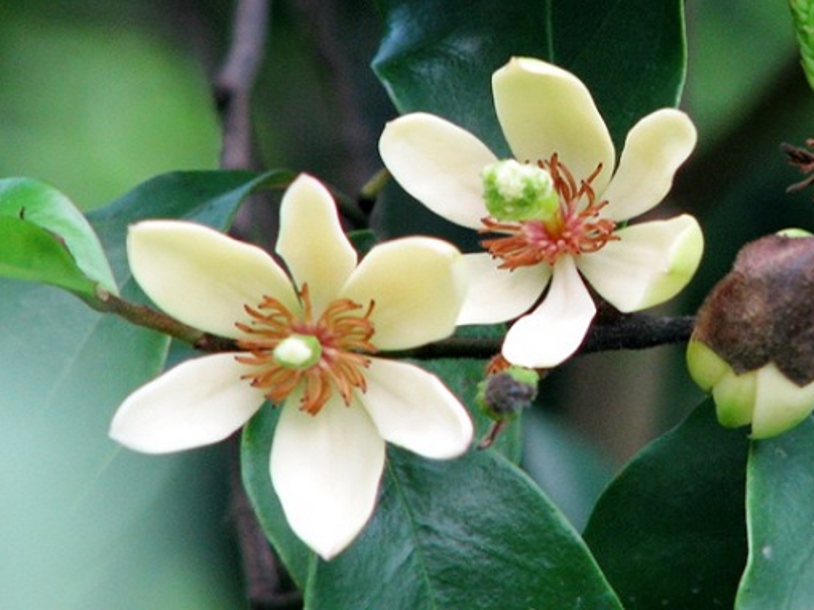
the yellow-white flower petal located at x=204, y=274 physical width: 9 mm
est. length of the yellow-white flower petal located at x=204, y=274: 17 mm
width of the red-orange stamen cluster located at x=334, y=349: 13 mm
